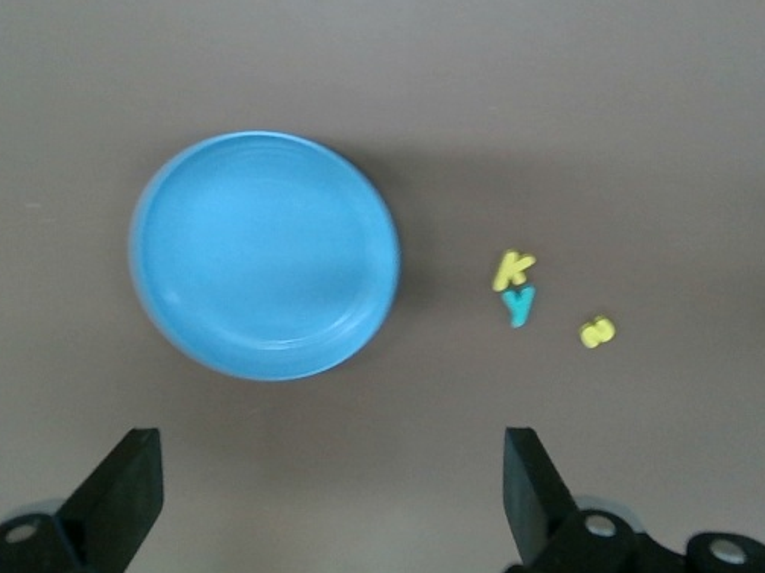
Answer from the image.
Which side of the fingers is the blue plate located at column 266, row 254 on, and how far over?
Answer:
Left: 7.2 cm.
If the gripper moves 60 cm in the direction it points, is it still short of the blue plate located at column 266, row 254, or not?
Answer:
No.
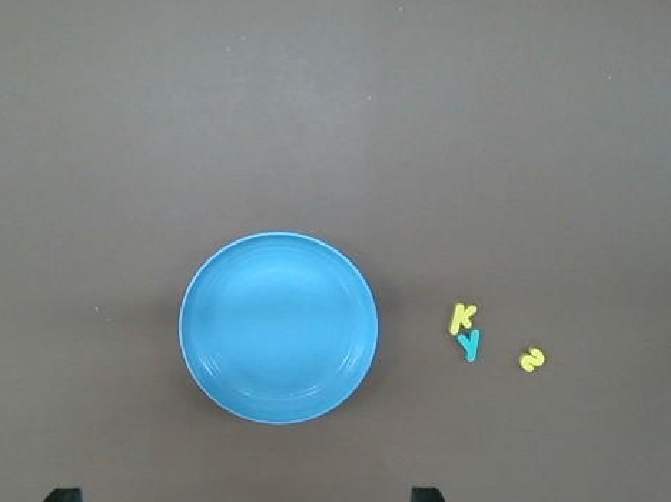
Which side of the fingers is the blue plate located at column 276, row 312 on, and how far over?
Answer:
Right: 0.3 cm.
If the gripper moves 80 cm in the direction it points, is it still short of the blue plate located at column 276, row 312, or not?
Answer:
No.
